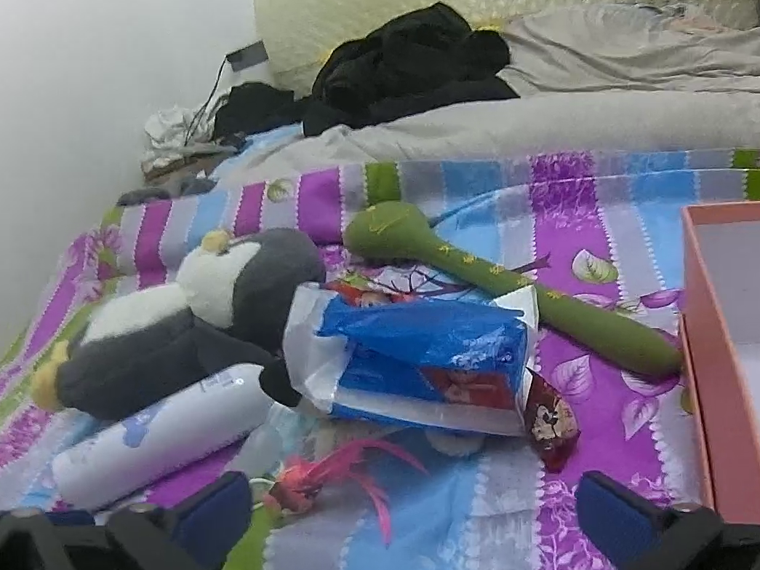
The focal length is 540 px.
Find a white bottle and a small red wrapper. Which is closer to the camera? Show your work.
White bottle: at (165, 437), depth ≈ 39.9 cm
Small red wrapper: at (551, 423), depth ≈ 33.3 cm
Comparison: 33.3 < 39.9
Closer to the camera: small red wrapper
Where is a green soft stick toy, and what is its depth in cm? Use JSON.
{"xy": [478, 269], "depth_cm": 50.3}
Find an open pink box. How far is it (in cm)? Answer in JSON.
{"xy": [732, 408], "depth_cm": 19.6}
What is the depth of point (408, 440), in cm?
35.1
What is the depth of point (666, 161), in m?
0.564
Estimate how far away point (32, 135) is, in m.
1.177
